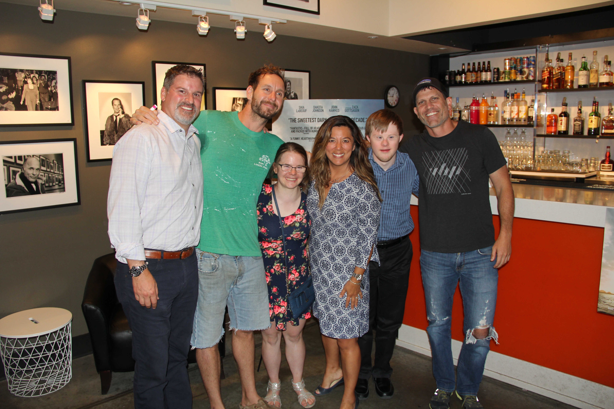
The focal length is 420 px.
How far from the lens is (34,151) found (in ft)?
10.3

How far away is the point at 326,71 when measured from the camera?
507 cm

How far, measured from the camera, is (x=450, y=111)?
2461 millimetres

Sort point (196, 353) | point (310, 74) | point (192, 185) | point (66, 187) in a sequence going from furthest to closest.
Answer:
1. point (310, 74)
2. point (66, 187)
3. point (196, 353)
4. point (192, 185)

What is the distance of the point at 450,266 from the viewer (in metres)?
2.45

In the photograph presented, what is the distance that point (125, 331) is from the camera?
2.79m

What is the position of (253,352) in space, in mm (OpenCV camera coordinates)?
(-316, 879, 2527)

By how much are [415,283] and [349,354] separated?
3.65ft

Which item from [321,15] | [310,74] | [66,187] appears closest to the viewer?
[66,187]

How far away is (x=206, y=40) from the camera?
13.1 ft

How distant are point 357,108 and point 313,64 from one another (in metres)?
1.54

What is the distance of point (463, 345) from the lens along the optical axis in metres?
2.55

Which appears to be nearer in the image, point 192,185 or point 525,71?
point 192,185

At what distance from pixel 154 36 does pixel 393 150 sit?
8.04 feet

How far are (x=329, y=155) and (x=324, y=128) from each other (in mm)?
153

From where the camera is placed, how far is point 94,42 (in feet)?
10.9

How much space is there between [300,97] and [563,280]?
3.23 m

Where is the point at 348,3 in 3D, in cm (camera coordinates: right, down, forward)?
(42, -204, 432)

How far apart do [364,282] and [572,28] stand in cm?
517

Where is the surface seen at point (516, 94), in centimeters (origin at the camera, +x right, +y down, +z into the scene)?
(277, -145, 562)

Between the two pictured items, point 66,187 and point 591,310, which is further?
point 66,187

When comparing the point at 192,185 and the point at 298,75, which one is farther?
the point at 298,75

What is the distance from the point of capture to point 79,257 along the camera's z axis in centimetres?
345
